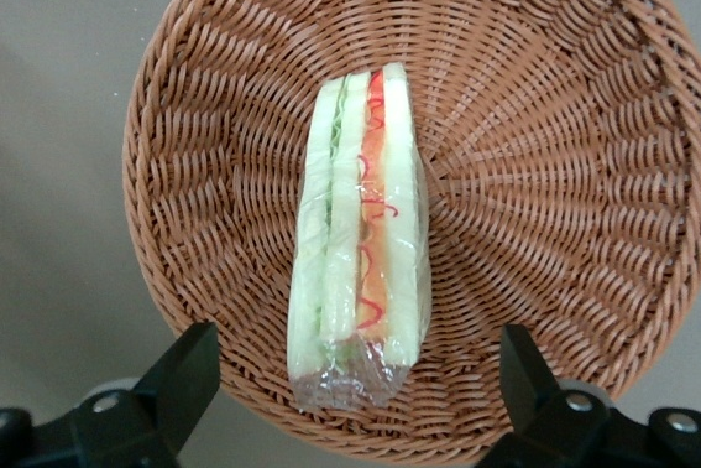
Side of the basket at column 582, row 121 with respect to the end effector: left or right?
For the basket at column 582, row 121, it's right.

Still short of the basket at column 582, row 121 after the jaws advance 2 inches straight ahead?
Yes.

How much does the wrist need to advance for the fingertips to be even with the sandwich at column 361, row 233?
About 0.031 meters.

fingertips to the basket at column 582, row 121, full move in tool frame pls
You'd move 0.112 meters right, 0.065 meters up and 0.106 meters forward.

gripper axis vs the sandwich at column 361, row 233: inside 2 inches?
Yes.

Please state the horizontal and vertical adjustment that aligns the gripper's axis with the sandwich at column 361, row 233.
Shift 0.002 meters left and 0.025 meters up.

